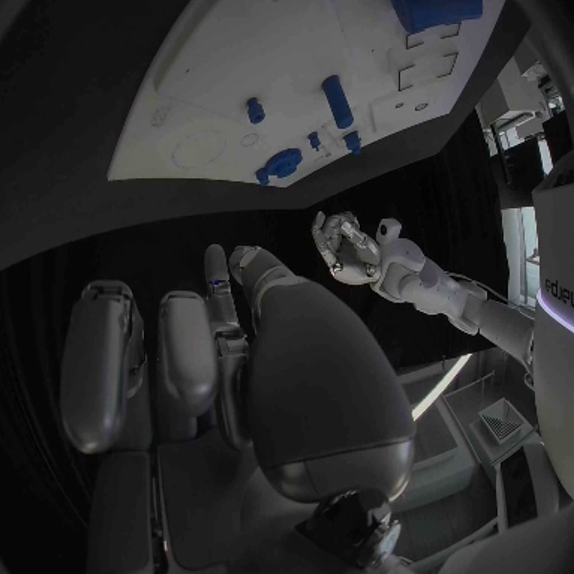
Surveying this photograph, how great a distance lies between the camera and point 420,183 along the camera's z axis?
1155 millimetres

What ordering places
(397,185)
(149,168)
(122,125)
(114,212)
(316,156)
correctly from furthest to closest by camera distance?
1. (397,185)
2. (316,156)
3. (114,212)
4. (149,168)
5. (122,125)

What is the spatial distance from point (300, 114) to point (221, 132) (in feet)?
0.284

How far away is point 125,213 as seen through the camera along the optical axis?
0.224 m

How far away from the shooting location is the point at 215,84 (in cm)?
10.6

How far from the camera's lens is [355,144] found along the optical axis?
27.8 cm

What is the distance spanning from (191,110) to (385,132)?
339 millimetres

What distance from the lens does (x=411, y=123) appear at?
296 millimetres

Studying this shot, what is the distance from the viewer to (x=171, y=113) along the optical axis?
12.1cm

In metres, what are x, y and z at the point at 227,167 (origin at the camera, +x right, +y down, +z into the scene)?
(-0.080, -0.136, 0.255)

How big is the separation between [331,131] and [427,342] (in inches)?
64.07

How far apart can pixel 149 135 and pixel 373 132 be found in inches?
13.39

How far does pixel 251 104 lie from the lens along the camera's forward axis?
0.137 meters

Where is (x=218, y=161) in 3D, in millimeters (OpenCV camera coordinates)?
(-85, -131, 230)

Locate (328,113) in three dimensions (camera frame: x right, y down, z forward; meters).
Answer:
(0.054, -0.166, 0.208)

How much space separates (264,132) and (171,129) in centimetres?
10.9

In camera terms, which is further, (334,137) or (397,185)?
(397,185)

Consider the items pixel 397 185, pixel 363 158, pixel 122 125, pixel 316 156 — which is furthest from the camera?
pixel 397 185

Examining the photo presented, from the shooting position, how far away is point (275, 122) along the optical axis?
0.193 m

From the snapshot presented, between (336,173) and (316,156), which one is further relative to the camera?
(336,173)

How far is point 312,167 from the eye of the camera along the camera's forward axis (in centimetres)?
39.7

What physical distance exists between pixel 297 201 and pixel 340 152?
0.329m

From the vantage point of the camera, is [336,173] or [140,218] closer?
[140,218]
